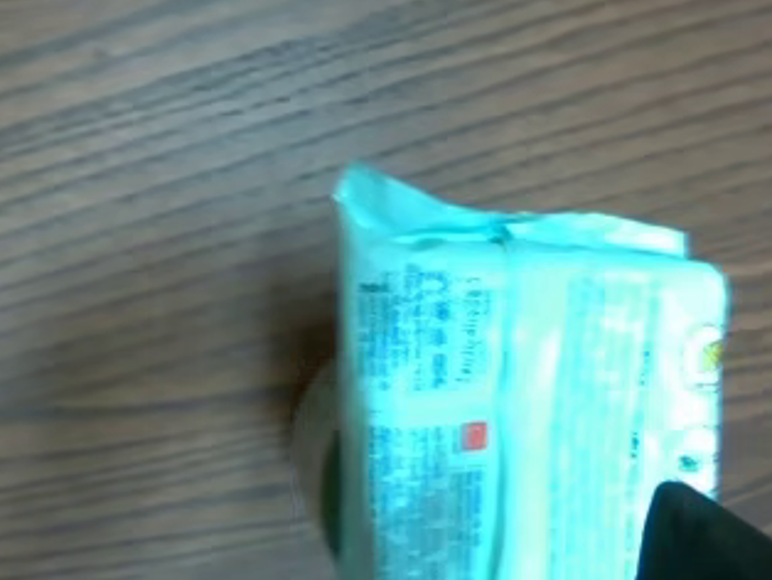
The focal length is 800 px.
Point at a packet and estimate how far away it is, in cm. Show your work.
Location: (527, 374)
Edges: (337, 425), (718, 429)
Size in the image = √((718 − 337)² + (429 − 425)²) = 381 px
True size ≈ 7.2 cm
Depth = focal length × true size / size in the image = 800 × 7.2 / 381 = 15.1 cm
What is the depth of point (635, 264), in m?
0.148
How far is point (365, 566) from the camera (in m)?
0.146
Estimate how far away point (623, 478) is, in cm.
14.8
